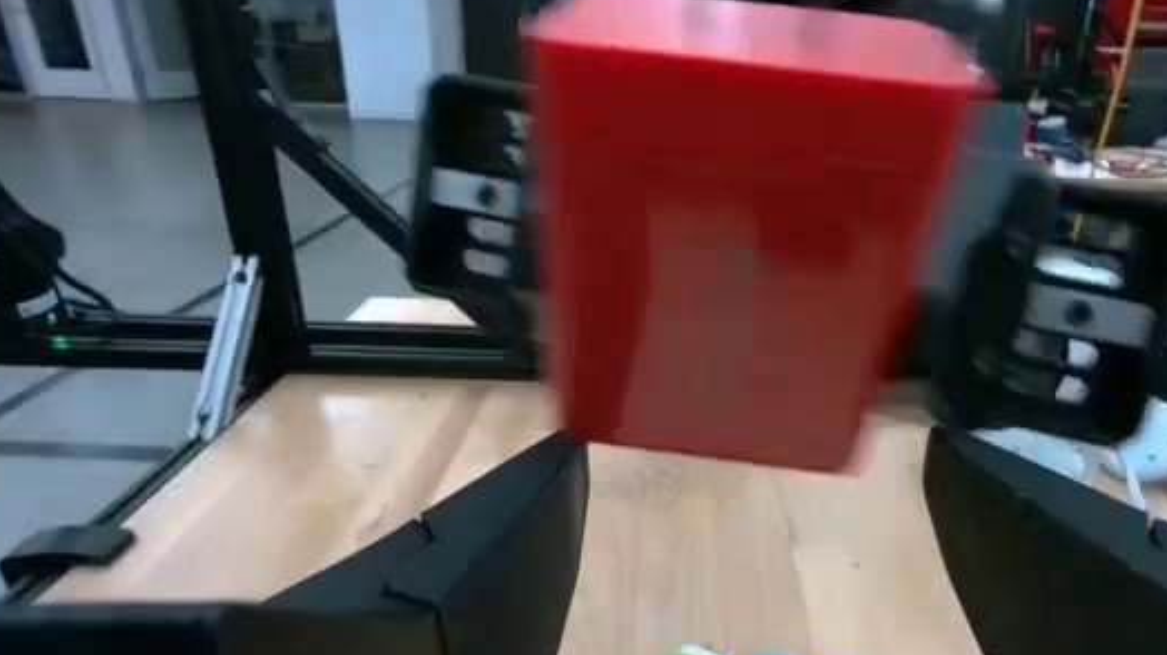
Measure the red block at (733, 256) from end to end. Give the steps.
True size ~ 5.9 cm
Edge pixels: (711, 456), (761, 6)
Size in the image = sqrt((761 - 711)**2 + (456 - 6)**2) = 453 px
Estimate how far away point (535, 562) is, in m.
0.079
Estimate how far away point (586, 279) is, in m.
0.088
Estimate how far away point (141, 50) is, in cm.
452.5
